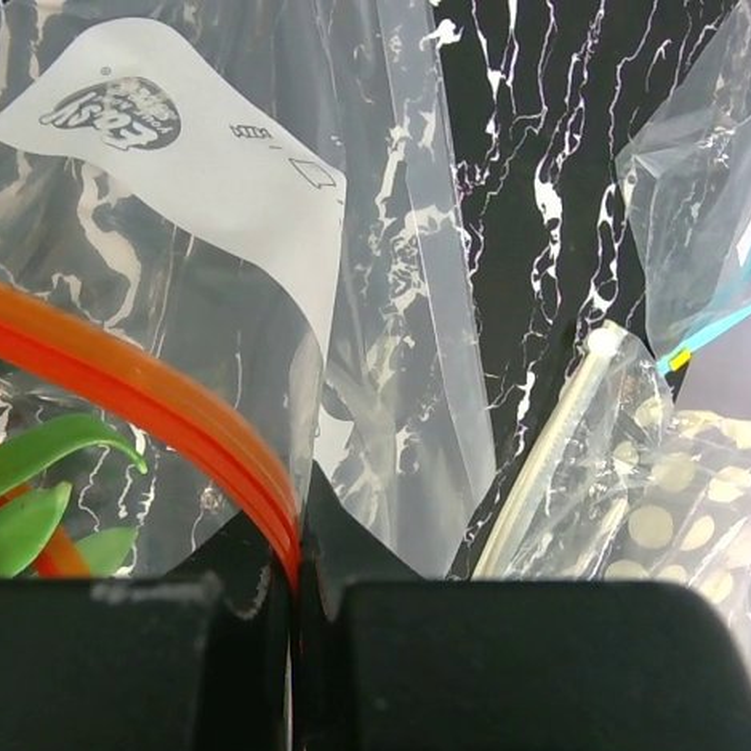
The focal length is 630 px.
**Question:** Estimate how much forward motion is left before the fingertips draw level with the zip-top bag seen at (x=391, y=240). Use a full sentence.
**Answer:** Depth-wise, along the approach, the zip-top bag seen at (x=391, y=240) lies in front of the fingers by 15.5 cm.

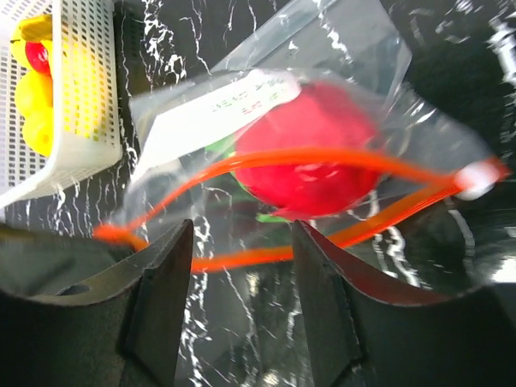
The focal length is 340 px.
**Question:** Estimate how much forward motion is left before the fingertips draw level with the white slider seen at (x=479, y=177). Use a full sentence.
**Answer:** Depth-wise, along the approach, the white slider seen at (x=479, y=177) lies in front of the fingers by 6.0 cm.

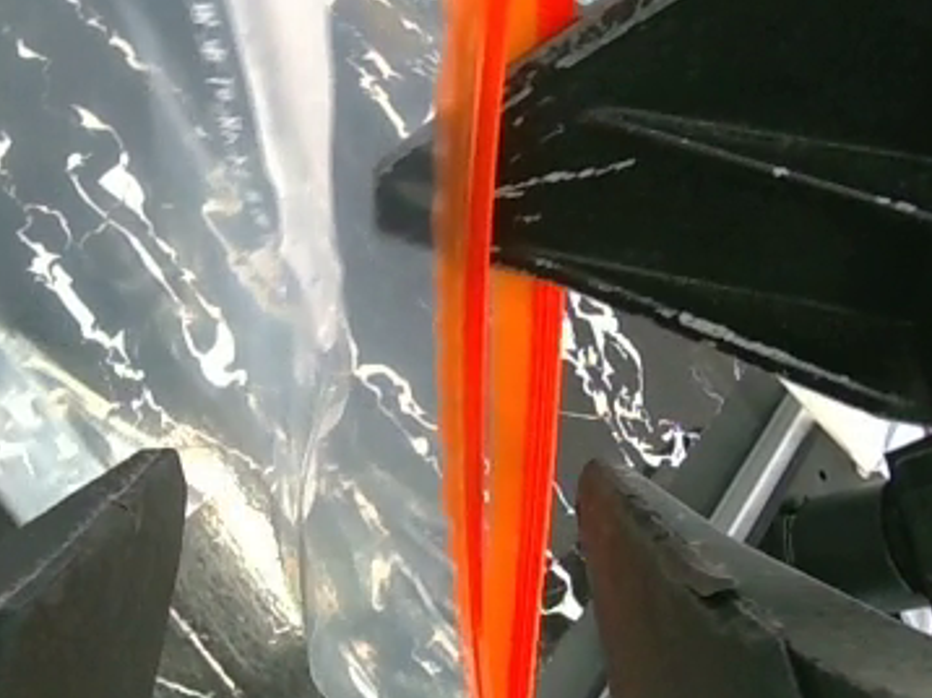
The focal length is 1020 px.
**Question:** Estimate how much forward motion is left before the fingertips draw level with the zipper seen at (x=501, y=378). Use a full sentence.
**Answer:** Depth-wise, along the approach, the zipper seen at (x=501, y=378) lies in front of the fingers by 1.2 cm.

